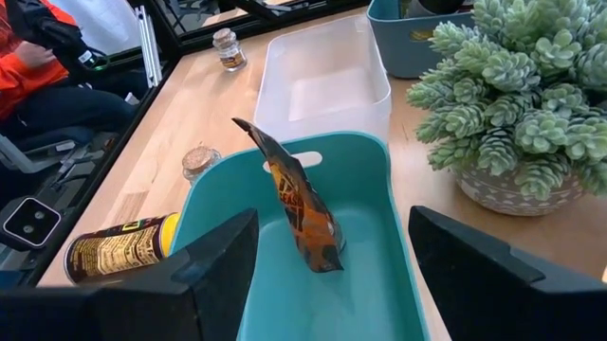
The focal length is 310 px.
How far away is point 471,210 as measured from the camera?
0.24m

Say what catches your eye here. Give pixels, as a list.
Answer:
- amber packet [299, 205]

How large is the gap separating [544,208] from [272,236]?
20.2 cm

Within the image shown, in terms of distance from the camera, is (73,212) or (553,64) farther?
(73,212)

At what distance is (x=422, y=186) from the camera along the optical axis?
27.0 centimetres

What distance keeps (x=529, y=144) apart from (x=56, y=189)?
1.598 ft

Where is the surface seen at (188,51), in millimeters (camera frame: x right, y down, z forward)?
(-234, -248, 638)

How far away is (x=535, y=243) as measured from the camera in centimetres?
21.2

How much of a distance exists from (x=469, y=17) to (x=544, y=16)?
154mm

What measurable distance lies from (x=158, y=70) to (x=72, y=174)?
0.26 meters

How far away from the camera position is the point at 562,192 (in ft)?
0.62

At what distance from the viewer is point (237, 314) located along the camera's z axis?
0.08 m

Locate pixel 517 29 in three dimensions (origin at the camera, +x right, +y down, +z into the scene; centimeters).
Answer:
(11.7, -7.6, 16.4)

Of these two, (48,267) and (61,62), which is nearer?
(48,267)

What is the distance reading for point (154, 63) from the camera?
583 millimetres

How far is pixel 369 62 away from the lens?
16.18 inches

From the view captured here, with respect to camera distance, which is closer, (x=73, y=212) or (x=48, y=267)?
(x=48, y=267)

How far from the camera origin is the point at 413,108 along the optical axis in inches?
13.37
